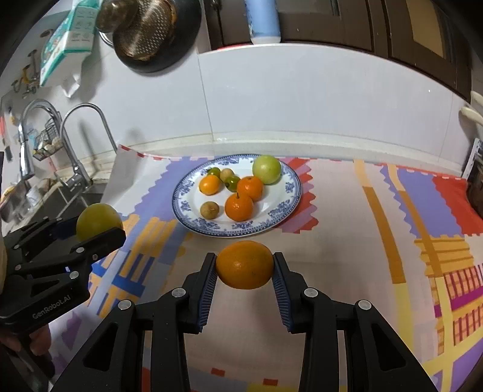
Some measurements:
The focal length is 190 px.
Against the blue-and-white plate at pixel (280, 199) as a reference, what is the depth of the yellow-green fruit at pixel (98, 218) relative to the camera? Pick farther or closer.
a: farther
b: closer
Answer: b
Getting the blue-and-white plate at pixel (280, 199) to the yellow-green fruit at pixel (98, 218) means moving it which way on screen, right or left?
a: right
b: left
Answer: b
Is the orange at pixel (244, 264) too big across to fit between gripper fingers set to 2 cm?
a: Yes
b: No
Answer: a
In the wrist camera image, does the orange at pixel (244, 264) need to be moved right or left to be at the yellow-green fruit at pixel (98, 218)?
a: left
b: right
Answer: a
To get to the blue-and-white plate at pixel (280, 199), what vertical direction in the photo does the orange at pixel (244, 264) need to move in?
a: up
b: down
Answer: a
